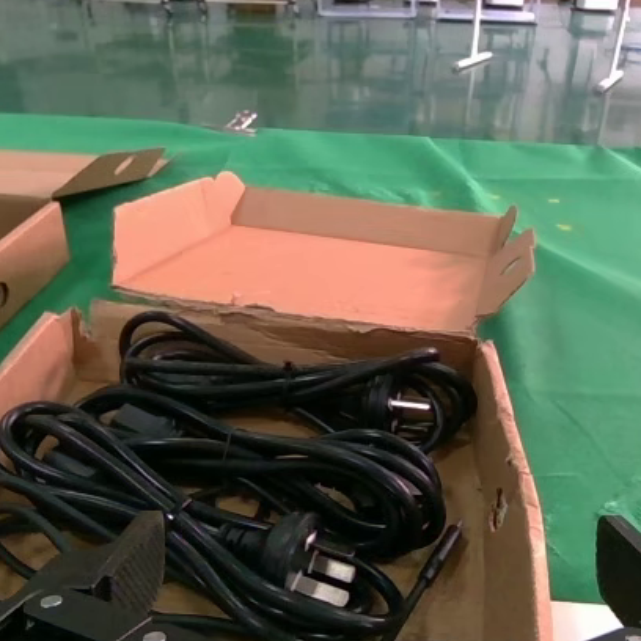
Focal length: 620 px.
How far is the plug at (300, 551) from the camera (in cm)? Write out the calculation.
True size ≈ 5.4 cm
Endpoints: (230, 526), (356, 571)
Size in pixels = √((356 - 230)² + (571 - 526)²) = 134 px
Depth = focal length · true size / size in pixels = 620 · 5.4 / 134 = 25.0 cm
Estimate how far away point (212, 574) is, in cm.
23.9
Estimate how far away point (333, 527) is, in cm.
26.5
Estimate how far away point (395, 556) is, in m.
0.266
